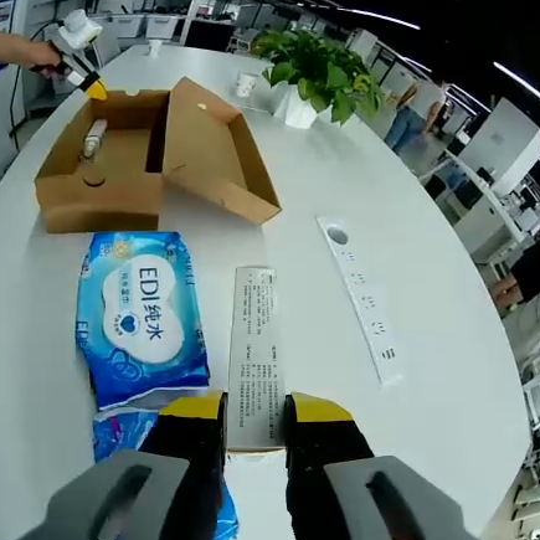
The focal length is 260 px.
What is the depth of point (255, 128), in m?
0.58
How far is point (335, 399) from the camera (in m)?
0.27
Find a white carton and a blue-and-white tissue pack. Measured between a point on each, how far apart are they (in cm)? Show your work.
White carton: pixel (256, 387), depth ≈ 11.3 cm
Blue-and-white tissue pack: pixel (140, 342), depth ≈ 20.5 cm
Gap across the image ≈ 10.0 cm
Depth gap = 20.5 − 11.3 = 9.2 cm
Straight-line distance = √(gap across the image² + depth gap²) = √(10.0² + 9.2²) = 13.6 cm
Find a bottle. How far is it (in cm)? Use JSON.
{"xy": [96, 130], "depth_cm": 35.5}
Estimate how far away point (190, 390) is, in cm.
19.2
